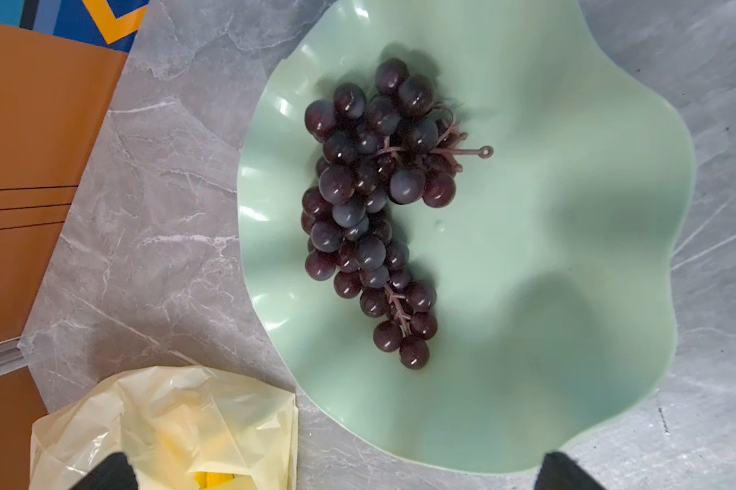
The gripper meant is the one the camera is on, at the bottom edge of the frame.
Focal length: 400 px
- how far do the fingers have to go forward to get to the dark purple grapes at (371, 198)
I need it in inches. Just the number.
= 5.9
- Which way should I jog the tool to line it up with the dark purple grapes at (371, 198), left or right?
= right
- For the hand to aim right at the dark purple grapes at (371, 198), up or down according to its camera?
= up
